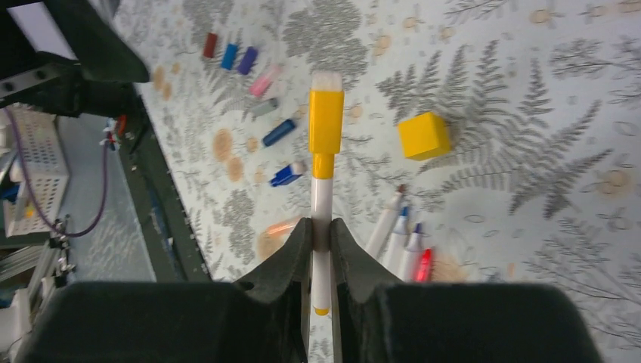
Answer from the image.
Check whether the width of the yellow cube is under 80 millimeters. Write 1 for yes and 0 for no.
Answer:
1
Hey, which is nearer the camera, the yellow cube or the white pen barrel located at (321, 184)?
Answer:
The white pen barrel
